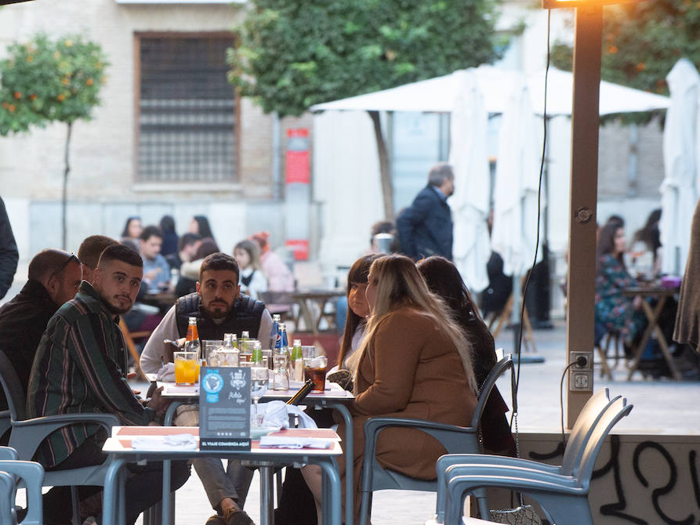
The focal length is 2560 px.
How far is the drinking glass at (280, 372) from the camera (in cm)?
1151.0
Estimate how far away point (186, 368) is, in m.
11.604
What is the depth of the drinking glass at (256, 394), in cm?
1100.2
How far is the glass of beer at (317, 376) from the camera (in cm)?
1107.5
